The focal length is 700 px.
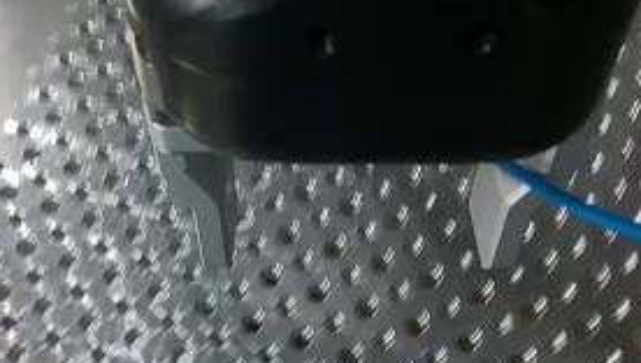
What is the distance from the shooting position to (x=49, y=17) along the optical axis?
346 millimetres

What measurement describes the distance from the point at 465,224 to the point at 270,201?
8.1 cm

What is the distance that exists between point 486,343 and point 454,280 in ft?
0.088

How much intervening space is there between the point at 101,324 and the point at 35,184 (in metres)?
0.072

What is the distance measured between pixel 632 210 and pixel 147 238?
199mm

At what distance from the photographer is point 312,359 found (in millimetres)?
265

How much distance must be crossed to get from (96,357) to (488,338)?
0.149 meters

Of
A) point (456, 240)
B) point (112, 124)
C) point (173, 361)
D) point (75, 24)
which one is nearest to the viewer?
point (173, 361)

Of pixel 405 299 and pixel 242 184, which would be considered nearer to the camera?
pixel 405 299

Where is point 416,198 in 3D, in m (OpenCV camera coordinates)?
(0.040, 0.007, 0.295)

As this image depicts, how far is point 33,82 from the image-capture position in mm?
328

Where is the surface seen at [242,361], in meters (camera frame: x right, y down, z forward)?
(-0.029, 0.068, 0.264)

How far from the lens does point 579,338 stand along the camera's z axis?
26.7 centimetres

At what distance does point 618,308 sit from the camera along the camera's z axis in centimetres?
27.2

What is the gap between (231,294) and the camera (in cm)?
27.7

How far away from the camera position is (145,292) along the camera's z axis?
10.94 inches

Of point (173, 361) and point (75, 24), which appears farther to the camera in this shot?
point (75, 24)

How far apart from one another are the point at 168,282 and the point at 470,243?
122mm

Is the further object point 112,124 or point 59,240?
point 112,124

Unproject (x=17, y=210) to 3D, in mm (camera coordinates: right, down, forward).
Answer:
(-128, 12, 296)

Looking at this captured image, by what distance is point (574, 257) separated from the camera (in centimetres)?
28.2

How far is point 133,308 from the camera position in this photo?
0.901 ft

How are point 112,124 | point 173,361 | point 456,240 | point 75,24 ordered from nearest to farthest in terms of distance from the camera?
point 173,361, point 456,240, point 112,124, point 75,24
